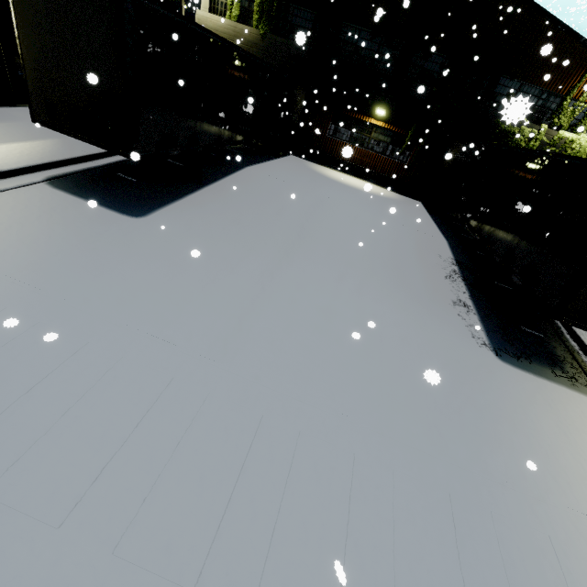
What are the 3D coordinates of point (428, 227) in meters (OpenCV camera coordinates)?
(6.28, -3.04, 13.62)

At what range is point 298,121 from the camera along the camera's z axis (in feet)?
61.5

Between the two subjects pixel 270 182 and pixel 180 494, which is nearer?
pixel 180 494

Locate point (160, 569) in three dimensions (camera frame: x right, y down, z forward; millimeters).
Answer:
(-1257, 2595, 2764)

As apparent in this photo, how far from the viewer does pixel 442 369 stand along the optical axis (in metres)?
6.05

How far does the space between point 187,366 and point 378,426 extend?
311cm

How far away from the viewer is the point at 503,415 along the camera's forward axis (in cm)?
552

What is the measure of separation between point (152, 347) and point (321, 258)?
5147 millimetres

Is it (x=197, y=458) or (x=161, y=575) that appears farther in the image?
(x=197, y=458)

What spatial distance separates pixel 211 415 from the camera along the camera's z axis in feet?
13.2

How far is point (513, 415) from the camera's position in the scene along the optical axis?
5.56 m

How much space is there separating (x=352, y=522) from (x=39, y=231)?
7.57 meters

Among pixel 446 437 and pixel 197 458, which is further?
pixel 446 437

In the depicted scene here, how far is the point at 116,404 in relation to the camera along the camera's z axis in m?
3.81

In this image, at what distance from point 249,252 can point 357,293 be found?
2928 millimetres

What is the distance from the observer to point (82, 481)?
3.12 metres

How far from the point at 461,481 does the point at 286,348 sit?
10.8ft

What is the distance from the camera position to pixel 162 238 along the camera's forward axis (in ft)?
23.0

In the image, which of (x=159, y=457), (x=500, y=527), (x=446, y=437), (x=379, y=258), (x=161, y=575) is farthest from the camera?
(x=379, y=258)

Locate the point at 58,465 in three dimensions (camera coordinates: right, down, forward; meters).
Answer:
(-2.54, 1.85, 3.16)

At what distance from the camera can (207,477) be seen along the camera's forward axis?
345 centimetres

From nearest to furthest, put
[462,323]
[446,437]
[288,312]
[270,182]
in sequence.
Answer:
[446,437]
[288,312]
[462,323]
[270,182]

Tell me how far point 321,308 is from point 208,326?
8.26ft
